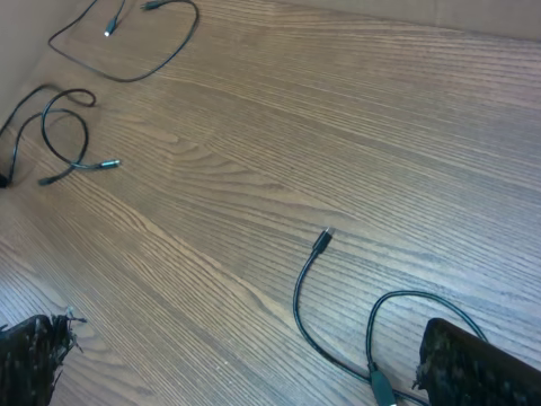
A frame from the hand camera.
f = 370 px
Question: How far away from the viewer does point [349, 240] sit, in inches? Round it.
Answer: about 16 inches

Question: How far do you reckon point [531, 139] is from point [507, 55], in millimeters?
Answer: about 102 millimeters

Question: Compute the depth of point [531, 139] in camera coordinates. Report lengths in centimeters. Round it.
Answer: about 37 centimeters

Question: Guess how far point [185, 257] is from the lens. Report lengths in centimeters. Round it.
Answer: about 46 centimeters

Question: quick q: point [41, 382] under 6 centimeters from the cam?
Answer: nope

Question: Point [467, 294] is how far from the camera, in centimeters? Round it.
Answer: about 34 centimeters

